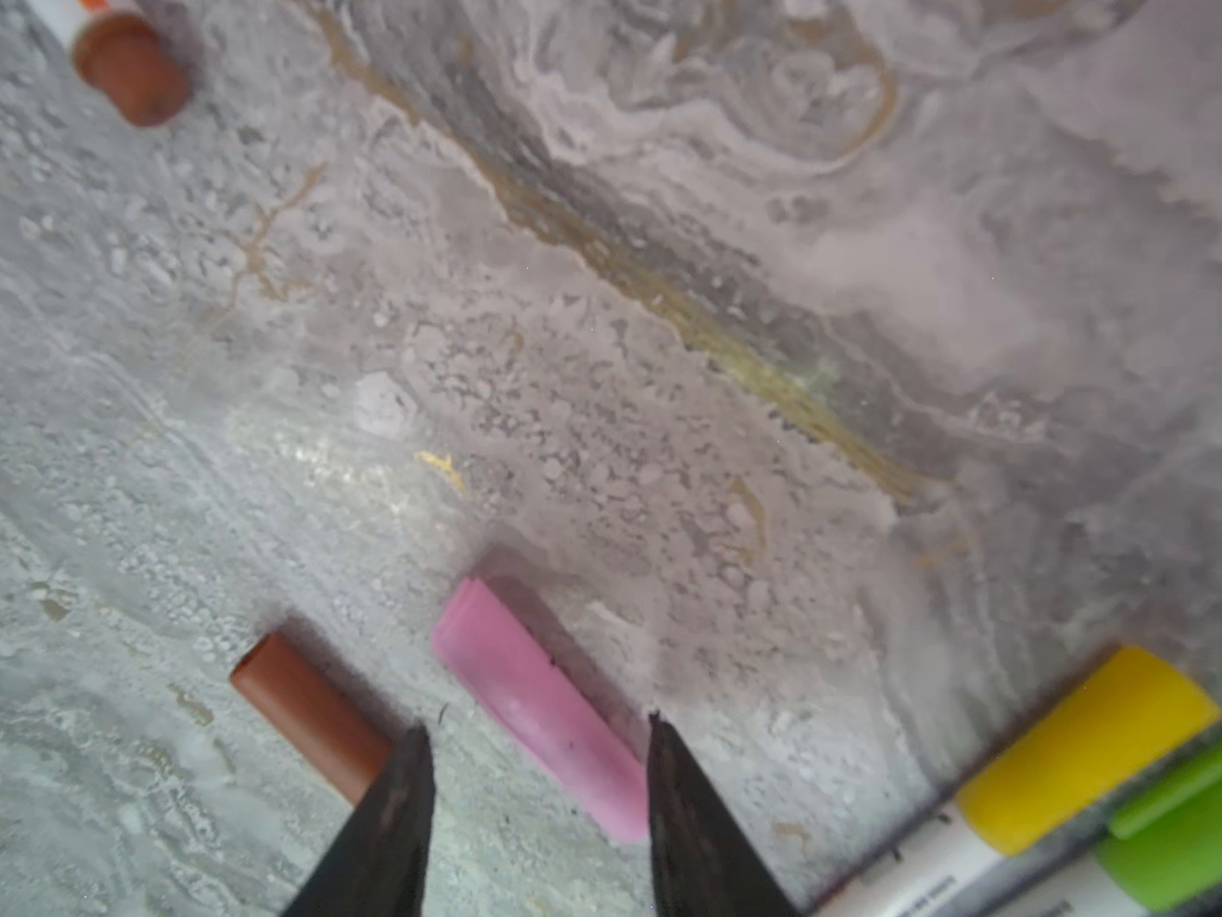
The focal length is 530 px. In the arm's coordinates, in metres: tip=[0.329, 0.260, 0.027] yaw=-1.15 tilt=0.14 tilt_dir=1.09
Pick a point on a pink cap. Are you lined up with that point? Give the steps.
Pink cap: at (536, 710)
Where the gripper would land: (531, 741)
Error right in the picture ≈ 0.001 m
Error up in the picture ≈ 0.006 m
Picture right, in the arm's axes = (cos(yaw), sin(yaw)) = (cos(-1.15), sin(-1.15)) = (0.408, -0.913)
Picture up, in the arm's axes = (-sin(yaw), cos(yaw)) = (0.913, 0.408)
Move = error right × picture right + error up × picture up = 0.001 × (0.408, -0.913) + 0.006 × (0.913, 0.408) = (0.006, 0.002) m
Target = tip + move = (0.329, 0.260) + (0.006, 0.002) = (0.335, 0.262) m
Distance to move = √(0.006² + 0.002²) = 0.006 m
Lined up (within 0.02 m)? 0.006 < 0.02, so yes
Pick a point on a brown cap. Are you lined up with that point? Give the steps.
Brown cap: at (310, 710)
Where the gripper would land: (531, 741)
Error right in the picture ≈ -0.043 m
Error up in the picture ≈ 0.000 m
Picture right, in the arm's axes = (cos(yaw), sin(yaw)) = (cos(-1.15), sin(-1.15)) = (0.408, -0.913)
Picture up, in the arm's axes = (-sin(yaw), cos(yaw)) = (0.913, 0.408)
Move = error right × picture right + error up × picture up = -0.043 × (0.408, -0.913) + 0.000 × (0.913, 0.408) = (-0.018, 0.039) m
Target = tip + move = (0.329, 0.260) + (-0.018, 0.039) = (0.311, 0.299) m
Distance to move = √((-0.018)² + 0.039²) = 0.043 m
Lined up (within 0.02 m)? 0.043 ≥ 0.02, so no
